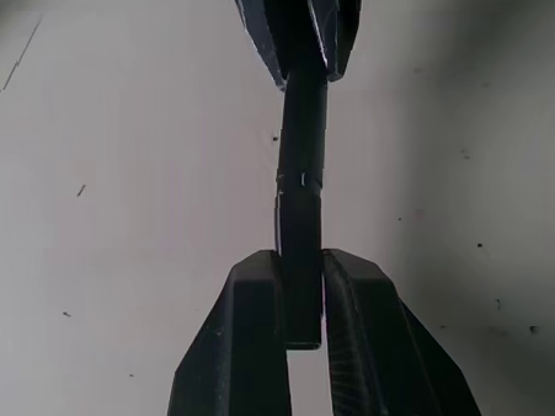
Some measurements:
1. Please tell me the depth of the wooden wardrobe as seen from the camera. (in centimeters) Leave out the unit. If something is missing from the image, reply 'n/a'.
n/a
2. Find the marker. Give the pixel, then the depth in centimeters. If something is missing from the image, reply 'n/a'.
column 303, row 122, 12 cm
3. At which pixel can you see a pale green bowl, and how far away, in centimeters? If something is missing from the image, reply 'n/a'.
n/a
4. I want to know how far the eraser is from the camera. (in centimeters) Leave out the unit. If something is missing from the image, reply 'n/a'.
n/a
